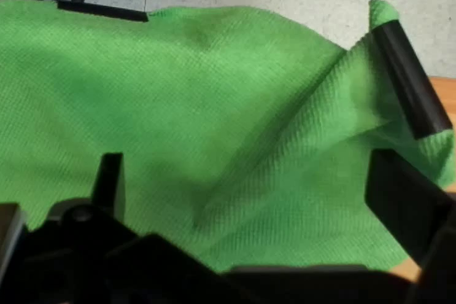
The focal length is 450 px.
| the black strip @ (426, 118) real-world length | 5.3 cm. |
